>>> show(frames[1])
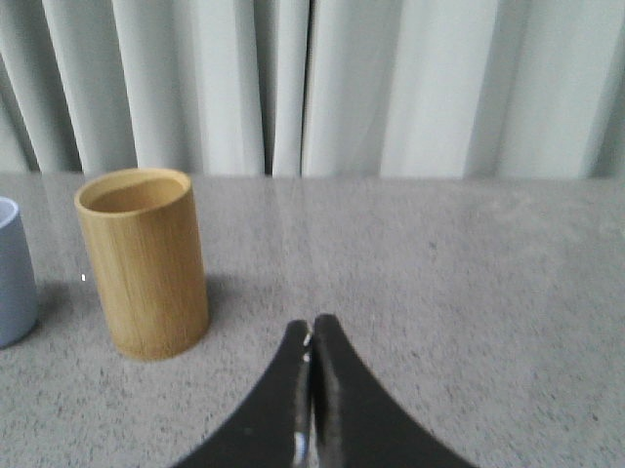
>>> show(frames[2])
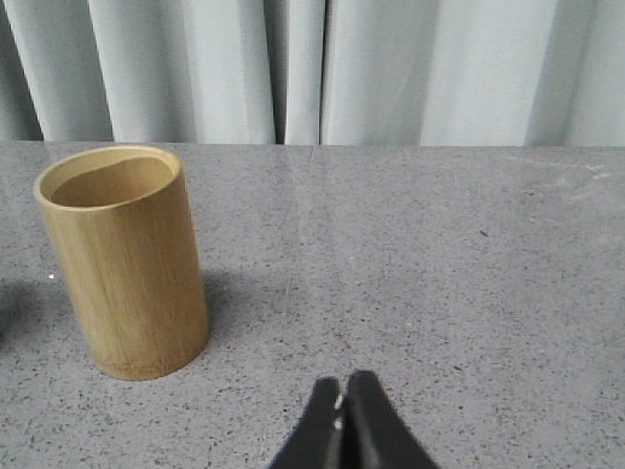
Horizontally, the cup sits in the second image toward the left.
